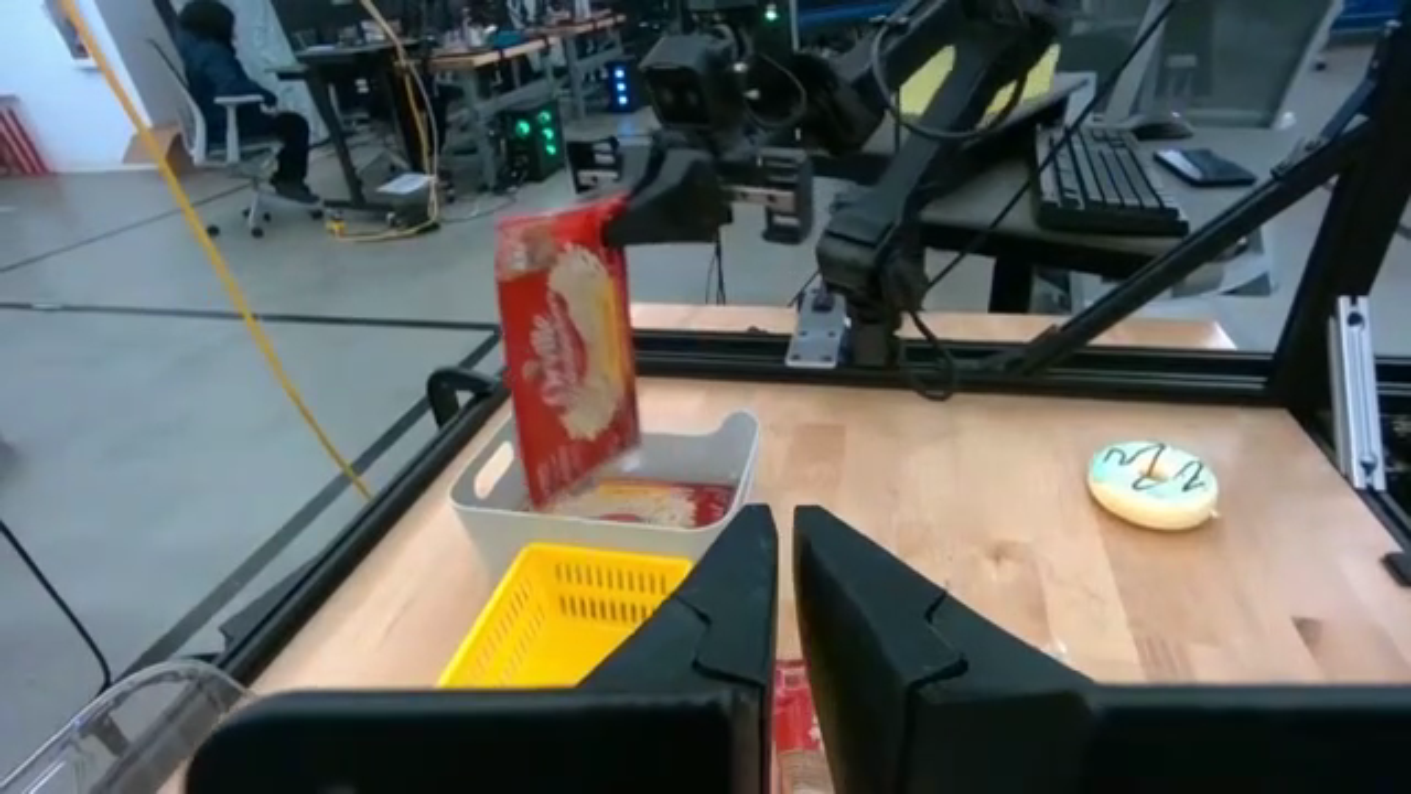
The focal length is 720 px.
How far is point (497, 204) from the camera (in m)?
4.432
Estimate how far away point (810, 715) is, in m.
0.396
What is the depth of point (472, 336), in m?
2.830
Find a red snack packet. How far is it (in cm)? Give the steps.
Pixel: (561, 274)
Edge pixels: (556, 213), (578, 481)
Size in pixels = sqrt((578 - 556)^2 + (481 - 213)^2) = 269 px
Physical size: about 15.7 cm
Distance from the camera = focal length * physical size / size in pixels = 720 * 15.7 / 269 = 42.0 cm
